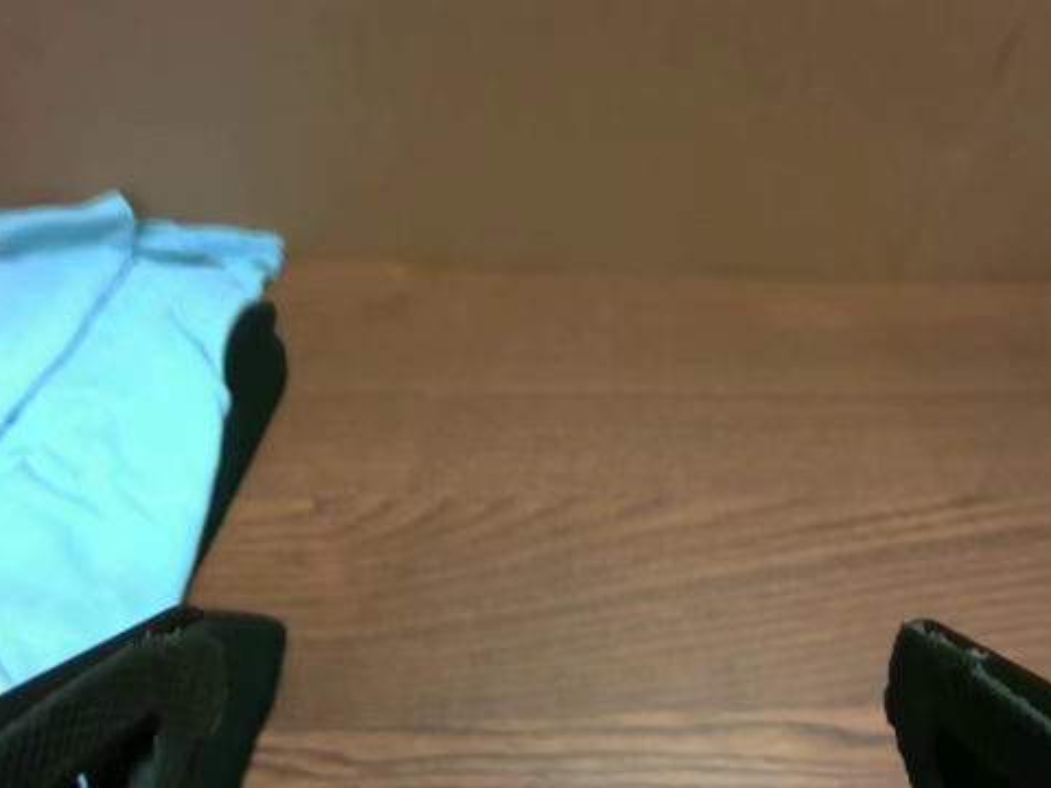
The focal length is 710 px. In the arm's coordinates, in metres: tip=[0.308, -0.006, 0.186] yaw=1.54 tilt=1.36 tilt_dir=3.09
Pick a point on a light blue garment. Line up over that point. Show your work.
Light blue garment: at (40, 430)
Spot straight below the gripper: below the image
Offset right in the image ≈ -0.261 m
Offset up in the image ≈ 0.228 m
Image right, in the arm's axes = (cos(yaw), sin(yaw)) = (cos(1.54), sin(1.54)) = (0.031, 1.000)
Image up, in the arm's axes = (-sin(yaw), cos(yaw)) = (-1.000, 0.031)
Move = offset right × image right + offset up × image up = -0.261 × (0.031, 1.000) + 0.228 × (-1.000, 0.031) = (-0.236, -0.254) m
Target = tip + move = (0.308, -0.006) + (-0.236, -0.254) = (0.072, -0.260) m
Distance to move = √((-0.236)² + (-0.254)²) = 0.347 m
Lined up already (within 0.02 m)? 0.347 ≥ 0.02, so no
